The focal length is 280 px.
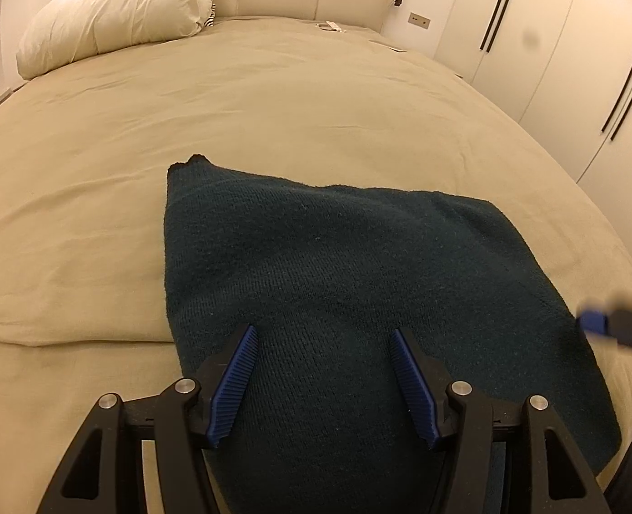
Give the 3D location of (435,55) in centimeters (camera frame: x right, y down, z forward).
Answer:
(96.4, -166.5, 169.0)

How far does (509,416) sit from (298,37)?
112.2cm

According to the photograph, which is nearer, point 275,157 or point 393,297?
point 393,297

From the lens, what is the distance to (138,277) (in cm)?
17.3

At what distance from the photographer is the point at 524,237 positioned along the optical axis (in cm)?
28.5

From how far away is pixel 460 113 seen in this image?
533 mm

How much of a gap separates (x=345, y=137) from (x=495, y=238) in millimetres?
229

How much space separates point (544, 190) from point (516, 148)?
16.0 cm

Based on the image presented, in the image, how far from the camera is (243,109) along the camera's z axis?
1.154 feet

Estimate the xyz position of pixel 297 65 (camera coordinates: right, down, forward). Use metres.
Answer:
(-0.047, -0.447, 0.542)

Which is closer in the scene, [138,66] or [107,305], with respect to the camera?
[107,305]

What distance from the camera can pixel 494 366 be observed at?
121 millimetres

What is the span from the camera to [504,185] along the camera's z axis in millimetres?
357

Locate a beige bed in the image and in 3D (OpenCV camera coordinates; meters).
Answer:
[288,104], at (-0.044, -0.233, 0.380)

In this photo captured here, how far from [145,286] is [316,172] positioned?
0.636 ft

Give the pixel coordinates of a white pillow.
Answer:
(105, 17)

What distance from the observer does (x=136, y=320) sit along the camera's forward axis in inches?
6.03

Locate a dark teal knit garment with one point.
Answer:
(333, 262)

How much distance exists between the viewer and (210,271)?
0.457 ft

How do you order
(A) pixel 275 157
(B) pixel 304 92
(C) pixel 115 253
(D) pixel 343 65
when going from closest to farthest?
(C) pixel 115 253 < (A) pixel 275 157 < (B) pixel 304 92 < (D) pixel 343 65
